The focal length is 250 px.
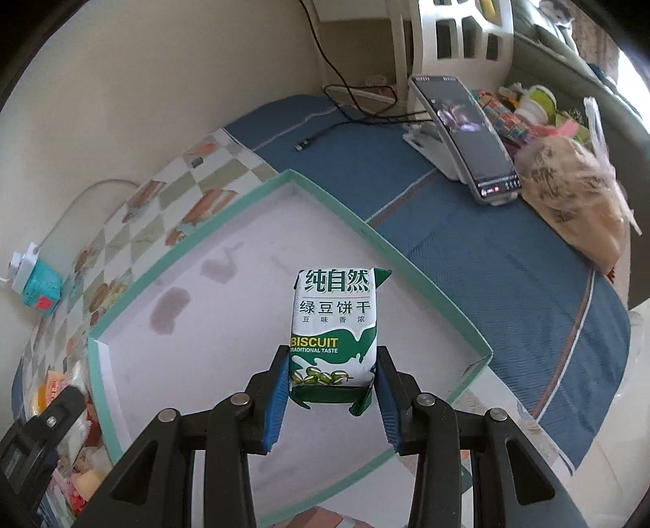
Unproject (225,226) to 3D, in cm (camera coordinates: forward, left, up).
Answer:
(22.5, 10.2, 5.8)

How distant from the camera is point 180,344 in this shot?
0.188 metres

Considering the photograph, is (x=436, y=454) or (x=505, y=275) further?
(x=505, y=275)

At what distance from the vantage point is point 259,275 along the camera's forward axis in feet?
0.677

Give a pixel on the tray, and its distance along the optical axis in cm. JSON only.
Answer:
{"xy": [402, 260], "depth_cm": 16.2}

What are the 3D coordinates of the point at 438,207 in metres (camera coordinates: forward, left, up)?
(0.215, -0.105, 0.075)

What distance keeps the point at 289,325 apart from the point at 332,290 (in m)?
0.073

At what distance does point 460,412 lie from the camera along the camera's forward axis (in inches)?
2.88

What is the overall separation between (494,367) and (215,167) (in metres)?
0.403

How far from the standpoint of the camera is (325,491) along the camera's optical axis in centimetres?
10.9

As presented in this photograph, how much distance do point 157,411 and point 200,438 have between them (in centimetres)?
15.7

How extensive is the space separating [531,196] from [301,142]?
0.292 meters

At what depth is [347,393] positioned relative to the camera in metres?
0.110

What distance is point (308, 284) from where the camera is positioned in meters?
0.124

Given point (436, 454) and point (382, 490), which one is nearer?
point (436, 454)

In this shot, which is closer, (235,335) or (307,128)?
(235,335)

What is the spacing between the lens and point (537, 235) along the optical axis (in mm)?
183

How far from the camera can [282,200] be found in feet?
0.788
